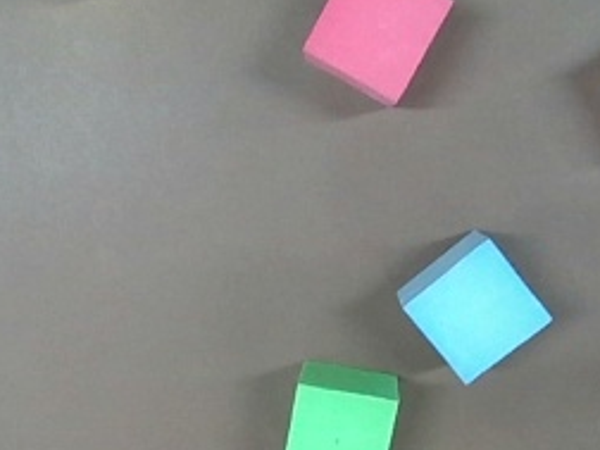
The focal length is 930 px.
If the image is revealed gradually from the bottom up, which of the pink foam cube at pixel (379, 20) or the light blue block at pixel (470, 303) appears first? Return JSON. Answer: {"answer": "the light blue block"}
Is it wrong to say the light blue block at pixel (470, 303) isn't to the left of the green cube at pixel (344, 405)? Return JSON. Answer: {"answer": "no"}
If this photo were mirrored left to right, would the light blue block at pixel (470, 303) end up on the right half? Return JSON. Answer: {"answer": "no"}
